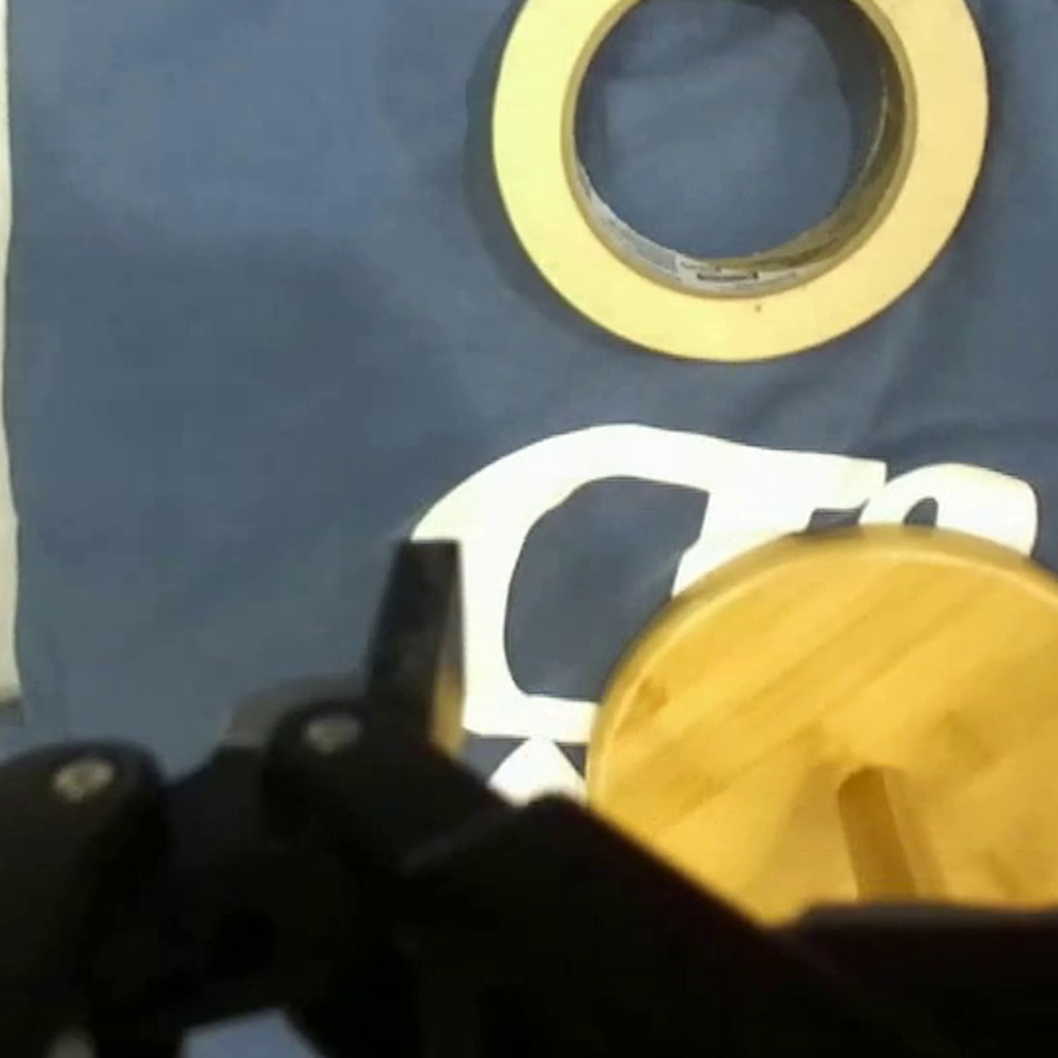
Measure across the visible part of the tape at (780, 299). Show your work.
True size ≈ 12.1 cm
Edge pixels: (493, 114), (986, 114)
Size in pixels = 986 - 493 = 493 px
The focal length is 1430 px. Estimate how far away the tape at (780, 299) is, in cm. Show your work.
Distance = focal length * true size / size in pixels = 1430 * 12.1 / 493 = 35.1 cm
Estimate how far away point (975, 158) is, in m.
0.357
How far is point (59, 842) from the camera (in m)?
0.101
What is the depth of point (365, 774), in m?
0.110
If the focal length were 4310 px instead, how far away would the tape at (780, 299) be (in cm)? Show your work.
Distance = focal length * true size / size in pixels = 4310 * 12.1 / 493 = 105.8 cm
